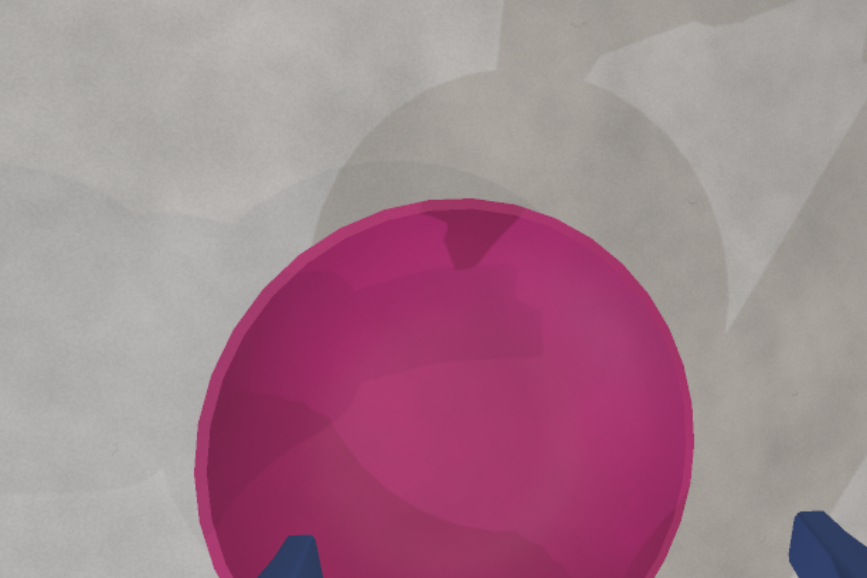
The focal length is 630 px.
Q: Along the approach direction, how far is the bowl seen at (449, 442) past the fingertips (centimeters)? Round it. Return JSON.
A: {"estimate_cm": 7}
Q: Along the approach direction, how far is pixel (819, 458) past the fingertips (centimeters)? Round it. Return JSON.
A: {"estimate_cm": 10}
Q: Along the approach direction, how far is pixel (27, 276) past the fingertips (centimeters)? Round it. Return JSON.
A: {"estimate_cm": 6}
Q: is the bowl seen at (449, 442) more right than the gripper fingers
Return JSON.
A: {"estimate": false}
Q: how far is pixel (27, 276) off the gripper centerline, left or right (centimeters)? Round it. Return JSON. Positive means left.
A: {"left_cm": 14}
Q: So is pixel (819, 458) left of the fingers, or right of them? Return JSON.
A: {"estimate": "right"}
